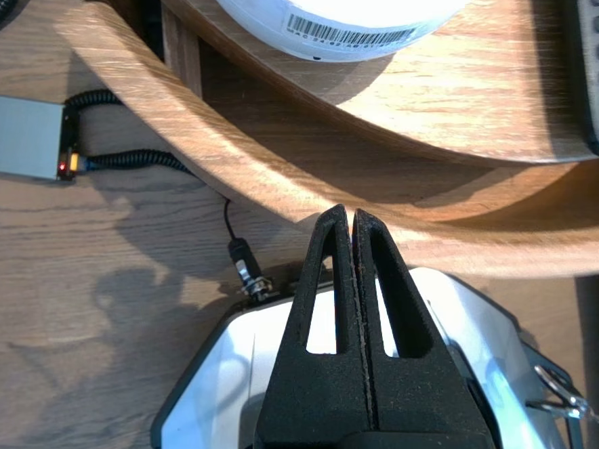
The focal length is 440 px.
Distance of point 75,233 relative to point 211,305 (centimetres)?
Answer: 23.7 centimetres
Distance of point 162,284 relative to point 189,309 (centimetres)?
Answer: 5.9 centimetres
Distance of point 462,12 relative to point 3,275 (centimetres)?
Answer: 75.1 centimetres
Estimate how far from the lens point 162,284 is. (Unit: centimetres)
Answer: 71.3 centimetres
